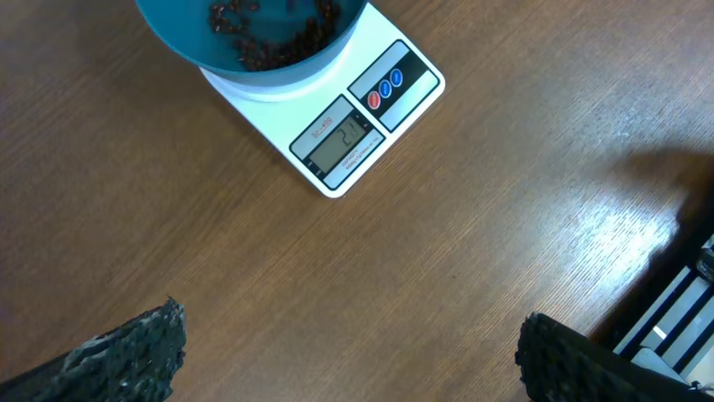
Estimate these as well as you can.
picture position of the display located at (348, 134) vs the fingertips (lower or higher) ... higher
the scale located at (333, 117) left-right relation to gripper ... left
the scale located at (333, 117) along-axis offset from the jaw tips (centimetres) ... 24.6
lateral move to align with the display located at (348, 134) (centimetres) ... 0.8 left
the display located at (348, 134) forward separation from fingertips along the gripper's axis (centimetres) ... 24.1
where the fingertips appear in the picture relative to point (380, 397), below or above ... above
